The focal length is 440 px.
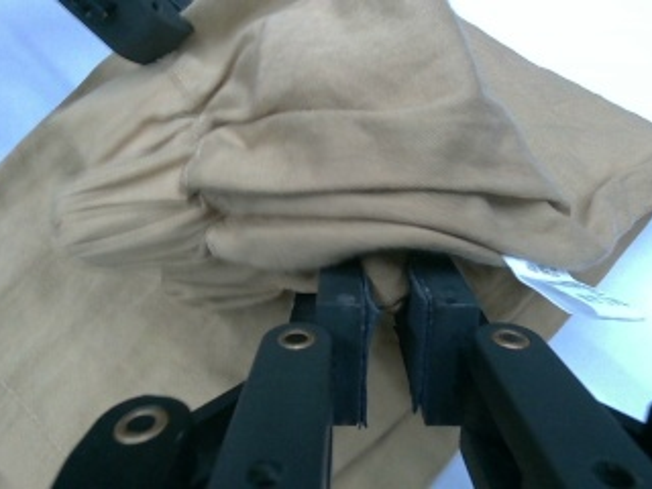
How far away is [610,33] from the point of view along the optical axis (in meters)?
0.20

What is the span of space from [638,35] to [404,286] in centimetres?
19.3

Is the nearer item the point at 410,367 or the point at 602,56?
the point at 410,367

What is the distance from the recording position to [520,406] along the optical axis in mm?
55

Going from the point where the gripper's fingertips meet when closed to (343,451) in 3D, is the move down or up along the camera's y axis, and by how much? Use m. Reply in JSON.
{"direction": "down", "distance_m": 0.042}

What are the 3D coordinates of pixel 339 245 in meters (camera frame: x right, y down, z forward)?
(0.003, 0.000, 0.089)

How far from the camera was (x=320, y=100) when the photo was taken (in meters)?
0.09

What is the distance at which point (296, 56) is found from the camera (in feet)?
0.32

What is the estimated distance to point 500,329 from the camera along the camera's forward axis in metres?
0.07

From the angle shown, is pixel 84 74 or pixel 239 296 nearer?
pixel 239 296

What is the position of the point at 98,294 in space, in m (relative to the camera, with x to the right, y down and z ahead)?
(-0.065, 0.014, 0.129)

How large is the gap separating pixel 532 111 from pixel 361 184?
0.315ft

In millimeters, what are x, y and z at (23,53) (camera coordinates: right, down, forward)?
(-130, -82, 194)

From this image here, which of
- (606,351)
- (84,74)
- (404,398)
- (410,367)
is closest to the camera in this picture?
(410,367)

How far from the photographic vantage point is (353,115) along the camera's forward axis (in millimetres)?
91

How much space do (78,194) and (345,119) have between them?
78 millimetres

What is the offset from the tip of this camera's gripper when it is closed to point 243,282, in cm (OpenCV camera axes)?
(-3.4, 0.1, 0.3)

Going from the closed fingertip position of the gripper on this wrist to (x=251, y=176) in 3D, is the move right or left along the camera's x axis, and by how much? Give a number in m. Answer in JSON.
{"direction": "left", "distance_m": 0.028}

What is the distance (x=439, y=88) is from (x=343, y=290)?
1.86 inches

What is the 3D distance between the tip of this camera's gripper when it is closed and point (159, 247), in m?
0.06

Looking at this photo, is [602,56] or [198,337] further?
[602,56]

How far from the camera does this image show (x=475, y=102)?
0.09m

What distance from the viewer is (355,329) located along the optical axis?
0.254ft

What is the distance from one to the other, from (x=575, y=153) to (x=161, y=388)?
140mm

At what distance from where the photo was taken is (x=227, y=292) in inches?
4.65

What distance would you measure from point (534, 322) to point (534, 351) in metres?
0.06

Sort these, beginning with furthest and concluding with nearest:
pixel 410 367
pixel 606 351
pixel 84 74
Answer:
pixel 84 74 → pixel 606 351 → pixel 410 367
